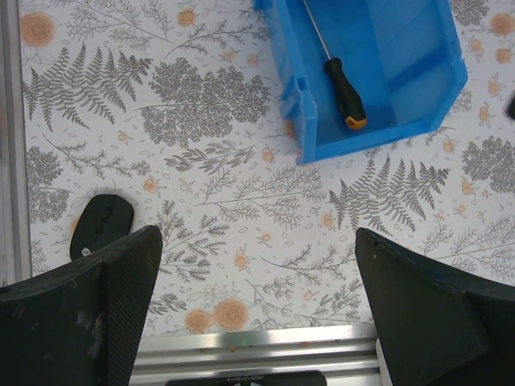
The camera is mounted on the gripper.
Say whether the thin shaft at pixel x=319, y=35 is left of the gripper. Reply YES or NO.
NO
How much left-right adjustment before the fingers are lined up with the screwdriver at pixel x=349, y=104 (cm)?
10.6 right
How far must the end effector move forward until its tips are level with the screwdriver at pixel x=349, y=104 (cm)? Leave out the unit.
23.2
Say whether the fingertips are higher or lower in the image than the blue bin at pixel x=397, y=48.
lower
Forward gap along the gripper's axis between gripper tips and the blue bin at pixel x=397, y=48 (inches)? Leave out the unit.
10.9
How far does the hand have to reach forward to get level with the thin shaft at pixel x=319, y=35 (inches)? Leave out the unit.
12.2
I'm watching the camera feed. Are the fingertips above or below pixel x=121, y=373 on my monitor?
above
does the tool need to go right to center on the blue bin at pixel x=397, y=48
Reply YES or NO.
YES
